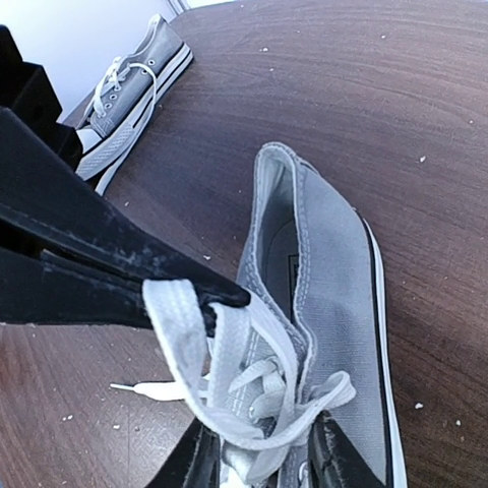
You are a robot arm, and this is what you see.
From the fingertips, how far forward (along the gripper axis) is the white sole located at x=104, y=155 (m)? 0.280 meters
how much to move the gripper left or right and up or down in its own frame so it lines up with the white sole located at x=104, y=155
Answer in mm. Left: 165 millimeters; up: 37 millimeters
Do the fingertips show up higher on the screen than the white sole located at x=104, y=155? No
